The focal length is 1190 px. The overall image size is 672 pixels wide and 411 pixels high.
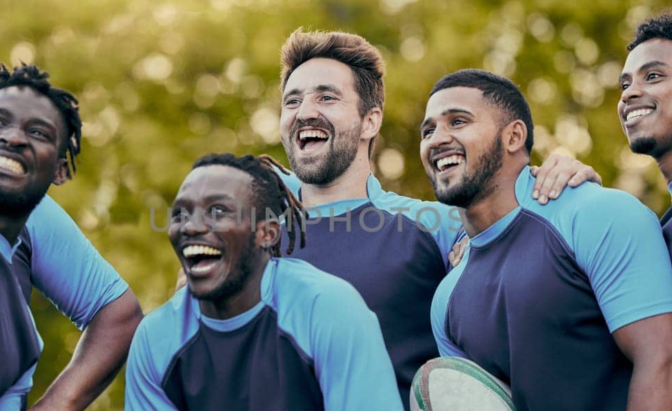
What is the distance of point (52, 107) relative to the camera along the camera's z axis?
514 centimetres

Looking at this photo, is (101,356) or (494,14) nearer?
(101,356)

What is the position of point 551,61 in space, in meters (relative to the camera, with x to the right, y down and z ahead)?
(3.11, -2.07, 17.26)

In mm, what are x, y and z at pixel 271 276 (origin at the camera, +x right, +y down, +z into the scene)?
(-294, 323, 5417)

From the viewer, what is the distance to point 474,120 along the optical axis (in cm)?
608

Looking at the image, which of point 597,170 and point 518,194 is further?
point 597,170

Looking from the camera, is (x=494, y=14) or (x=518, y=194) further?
(x=494, y=14)

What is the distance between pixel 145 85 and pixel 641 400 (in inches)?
536

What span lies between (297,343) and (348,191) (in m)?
1.67

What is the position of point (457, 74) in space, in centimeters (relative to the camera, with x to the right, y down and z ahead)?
(64, -69, 630)

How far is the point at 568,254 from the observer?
5601 millimetres

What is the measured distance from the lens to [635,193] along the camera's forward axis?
16.8 m

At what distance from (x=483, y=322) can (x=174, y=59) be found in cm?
1281

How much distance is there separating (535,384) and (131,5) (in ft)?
46.0

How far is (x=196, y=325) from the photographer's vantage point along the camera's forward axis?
17.8ft

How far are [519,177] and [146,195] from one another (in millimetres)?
11613

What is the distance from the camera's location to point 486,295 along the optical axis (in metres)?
5.75

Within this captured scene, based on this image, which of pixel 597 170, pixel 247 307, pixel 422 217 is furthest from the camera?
pixel 597 170

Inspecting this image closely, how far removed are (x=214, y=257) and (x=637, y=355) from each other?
192 cm

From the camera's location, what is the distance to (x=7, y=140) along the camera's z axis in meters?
4.90

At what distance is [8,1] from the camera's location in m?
18.7

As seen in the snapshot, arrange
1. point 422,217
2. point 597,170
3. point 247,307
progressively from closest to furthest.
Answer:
point 247,307
point 422,217
point 597,170

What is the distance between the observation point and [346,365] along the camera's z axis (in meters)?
5.10
